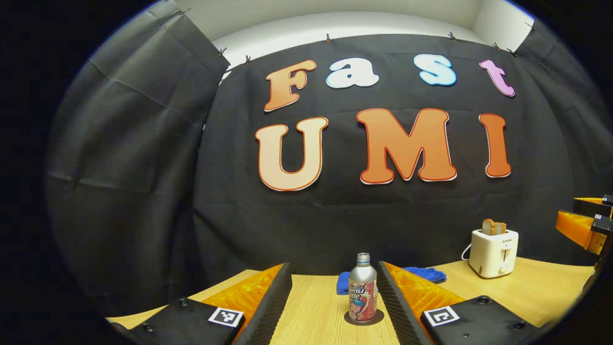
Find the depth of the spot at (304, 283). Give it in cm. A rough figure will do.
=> 56 centimeters.
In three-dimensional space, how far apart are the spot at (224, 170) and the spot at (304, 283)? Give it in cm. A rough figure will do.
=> 61 centimeters.
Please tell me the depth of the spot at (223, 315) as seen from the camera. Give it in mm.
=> 61 millimeters.
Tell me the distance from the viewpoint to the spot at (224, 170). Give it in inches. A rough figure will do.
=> 32 inches.
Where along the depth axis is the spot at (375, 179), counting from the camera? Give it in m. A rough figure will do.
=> 0.65 meters.
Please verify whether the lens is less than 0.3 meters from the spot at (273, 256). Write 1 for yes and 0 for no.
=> 0
